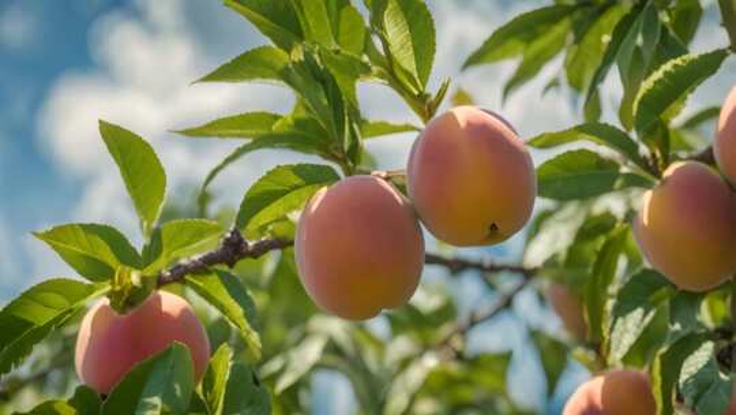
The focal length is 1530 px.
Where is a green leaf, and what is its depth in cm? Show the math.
Position in the image: (603, 283)
Endpoints: (589, 339), (619, 225)
Size in the image = sqrt((619 - 589)**2 + (339 - 225)**2) = 118 px
Real size ~ 6.5 cm
Distance from the camera = focal length * real size / size in the image = 1530 * 6.5 / 118 = 84.3 cm
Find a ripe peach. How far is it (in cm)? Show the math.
Position in the image: (359, 247)
Endpoints: (356, 176), (361, 318)
Size in the image = sqrt((361 - 356)**2 + (318 - 176)**2) = 142 px
Real size ~ 6.4 cm
Distance from the camera = focal length * real size / size in the image = 1530 * 6.4 / 142 = 69.0 cm
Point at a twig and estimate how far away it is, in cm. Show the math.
Position in the image: (222, 255)
Endpoints: (158, 276), (292, 240)
Size in the image = sqrt((292 - 158)**2 + (276 - 240)**2) = 139 px
Real size ~ 6.9 cm
Distance from the camera = focal length * real size / size in the image = 1530 * 6.9 / 139 = 75.9 cm
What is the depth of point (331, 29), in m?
0.74
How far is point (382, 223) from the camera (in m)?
0.69
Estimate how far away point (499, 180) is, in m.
0.69
